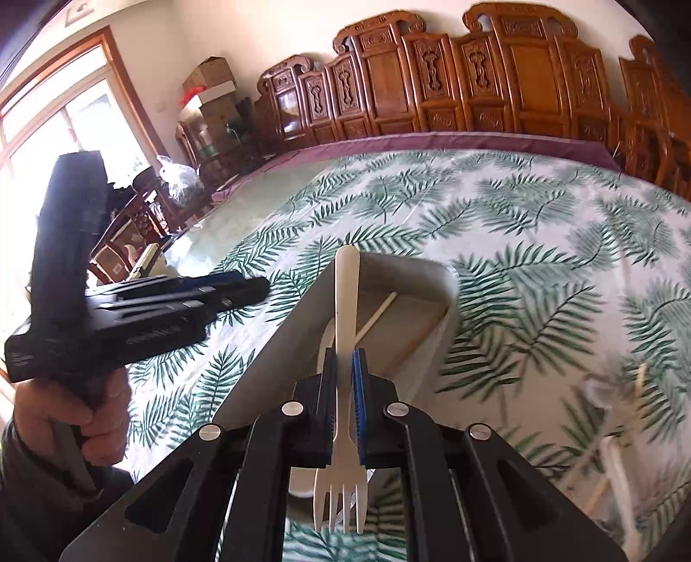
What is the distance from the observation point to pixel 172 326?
9.5 centimetres

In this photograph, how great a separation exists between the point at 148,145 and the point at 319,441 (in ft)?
7.83

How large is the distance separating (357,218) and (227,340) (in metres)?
0.26

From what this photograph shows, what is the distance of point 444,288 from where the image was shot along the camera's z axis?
0.691 feet

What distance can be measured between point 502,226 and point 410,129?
105.6cm

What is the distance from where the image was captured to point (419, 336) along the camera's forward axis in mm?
220

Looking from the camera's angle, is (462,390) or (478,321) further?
(478,321)

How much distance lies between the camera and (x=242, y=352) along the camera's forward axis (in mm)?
280

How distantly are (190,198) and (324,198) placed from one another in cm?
148.4

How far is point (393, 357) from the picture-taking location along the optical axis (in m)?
0.22

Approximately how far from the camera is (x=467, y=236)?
29.1cm

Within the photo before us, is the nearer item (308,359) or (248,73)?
(308,359)

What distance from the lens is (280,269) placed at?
371 millimetres

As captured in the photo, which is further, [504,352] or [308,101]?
[308,101]

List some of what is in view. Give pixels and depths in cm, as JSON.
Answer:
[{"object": "tray", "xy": [406, 264], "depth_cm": 22.4}, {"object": "white plastic fork", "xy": [347, 294], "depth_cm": 12.5}]

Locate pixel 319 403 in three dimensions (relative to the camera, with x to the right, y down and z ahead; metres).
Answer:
(-0.008, 0.038, 0.085)

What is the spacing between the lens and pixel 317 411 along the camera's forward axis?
0.08 m

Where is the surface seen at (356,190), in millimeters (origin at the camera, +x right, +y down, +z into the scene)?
(23, -189, 475)
